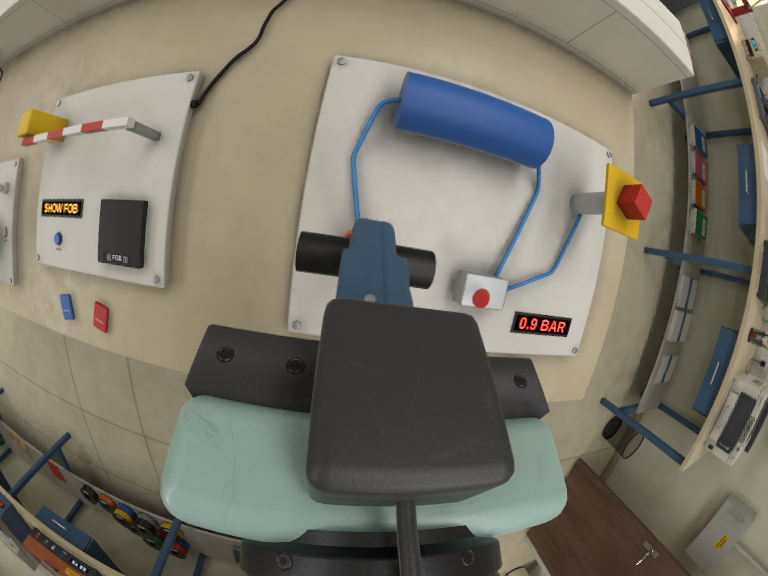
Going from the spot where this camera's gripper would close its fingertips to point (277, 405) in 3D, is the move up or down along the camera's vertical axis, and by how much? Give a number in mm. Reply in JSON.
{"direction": "down", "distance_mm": 50}

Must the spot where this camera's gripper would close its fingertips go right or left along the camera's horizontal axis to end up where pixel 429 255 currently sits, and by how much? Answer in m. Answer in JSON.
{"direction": "right", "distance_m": 0.034}

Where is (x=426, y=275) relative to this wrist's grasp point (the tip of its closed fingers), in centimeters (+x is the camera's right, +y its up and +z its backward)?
(3.2, -1.7, -1.5)

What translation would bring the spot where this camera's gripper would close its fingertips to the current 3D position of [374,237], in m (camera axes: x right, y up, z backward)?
(0.003, -0.001, 0.022)

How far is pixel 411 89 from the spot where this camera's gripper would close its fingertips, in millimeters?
201

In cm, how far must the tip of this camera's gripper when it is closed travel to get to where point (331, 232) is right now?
19.6

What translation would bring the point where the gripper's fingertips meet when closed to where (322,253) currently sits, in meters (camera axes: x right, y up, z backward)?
(-0.026, -0.005, -0.005)

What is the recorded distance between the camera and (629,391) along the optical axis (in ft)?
5.50

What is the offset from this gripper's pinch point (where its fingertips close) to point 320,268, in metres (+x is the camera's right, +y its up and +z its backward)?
(-0.028, -0.013, -0.009)

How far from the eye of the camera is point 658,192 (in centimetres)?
136.9

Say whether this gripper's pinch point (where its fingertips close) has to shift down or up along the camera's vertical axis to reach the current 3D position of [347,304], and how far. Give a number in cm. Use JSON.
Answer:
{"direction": "down", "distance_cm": 2.7}

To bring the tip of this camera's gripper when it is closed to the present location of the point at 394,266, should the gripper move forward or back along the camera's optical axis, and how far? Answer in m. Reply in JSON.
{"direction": "back", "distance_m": 0.037}

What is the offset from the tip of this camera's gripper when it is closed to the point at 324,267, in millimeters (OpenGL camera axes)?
(-26, -13, -8)

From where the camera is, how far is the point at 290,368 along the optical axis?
66 mm

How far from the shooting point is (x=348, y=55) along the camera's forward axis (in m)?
0.31

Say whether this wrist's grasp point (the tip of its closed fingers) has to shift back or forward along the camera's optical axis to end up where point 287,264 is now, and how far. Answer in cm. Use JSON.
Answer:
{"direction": "forward", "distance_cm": 20.2}

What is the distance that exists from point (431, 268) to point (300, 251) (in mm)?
75

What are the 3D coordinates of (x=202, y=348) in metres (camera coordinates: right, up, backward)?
(-0.045, -0.015, -0.063)

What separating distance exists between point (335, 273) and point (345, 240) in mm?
20
